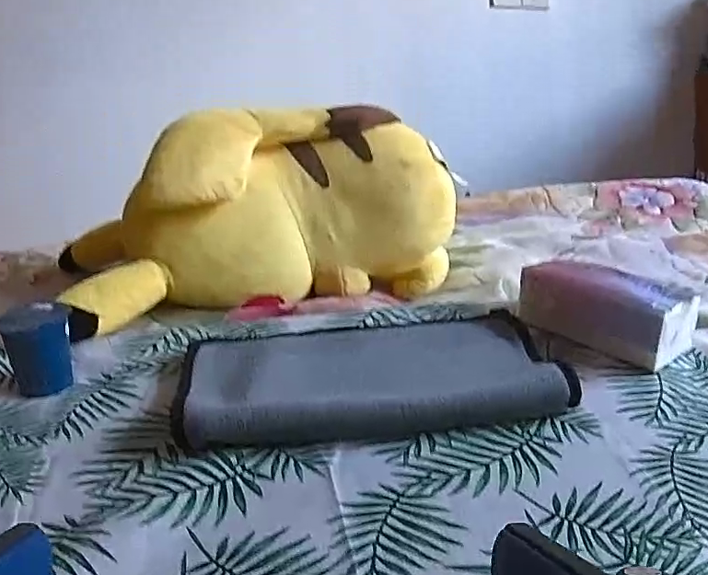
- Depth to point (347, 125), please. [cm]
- 74.9 centimeters.
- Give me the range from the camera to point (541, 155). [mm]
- It's about 1786 millimeters away.
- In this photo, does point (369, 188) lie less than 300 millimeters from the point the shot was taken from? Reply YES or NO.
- NO
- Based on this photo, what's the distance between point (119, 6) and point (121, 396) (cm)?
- Roughly 132.6 centimeters.
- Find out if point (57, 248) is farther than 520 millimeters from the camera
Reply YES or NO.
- YES
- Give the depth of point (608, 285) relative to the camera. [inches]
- Depth: 21.8 inches.
